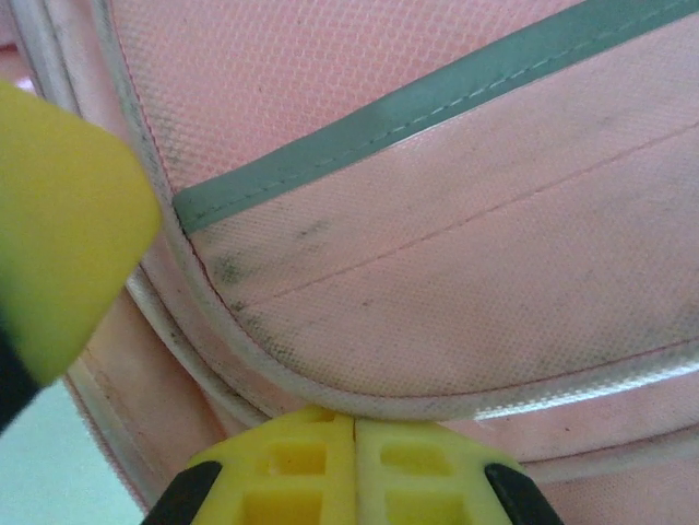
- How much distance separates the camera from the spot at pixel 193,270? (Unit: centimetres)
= 8.4
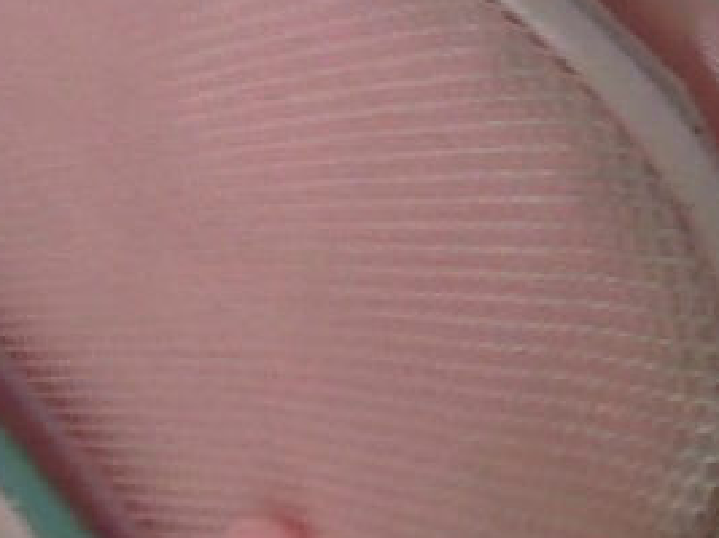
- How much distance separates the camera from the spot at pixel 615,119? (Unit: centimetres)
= 9.3
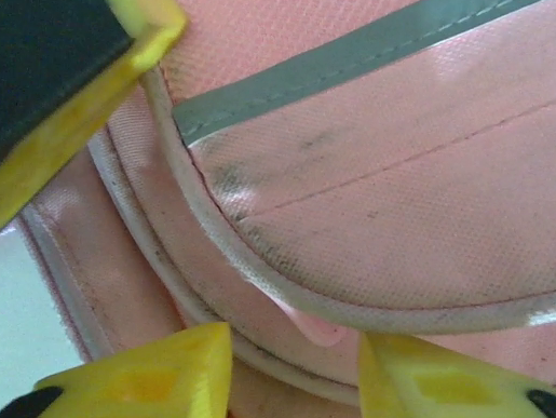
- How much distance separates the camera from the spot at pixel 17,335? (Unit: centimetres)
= 16.0
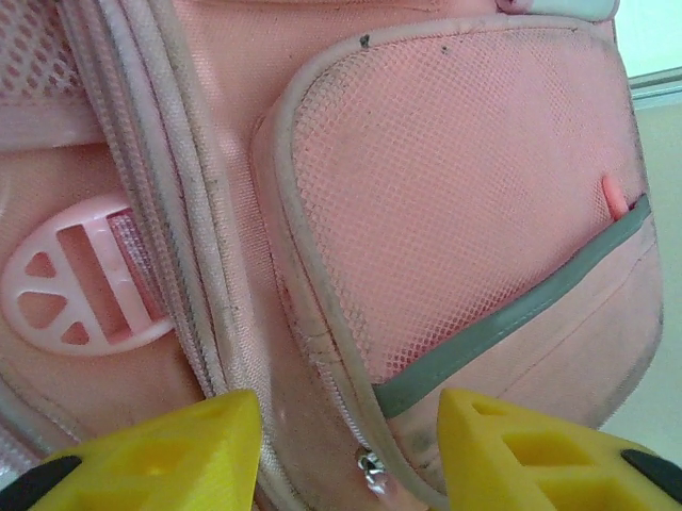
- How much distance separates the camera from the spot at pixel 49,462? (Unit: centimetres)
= 6.3
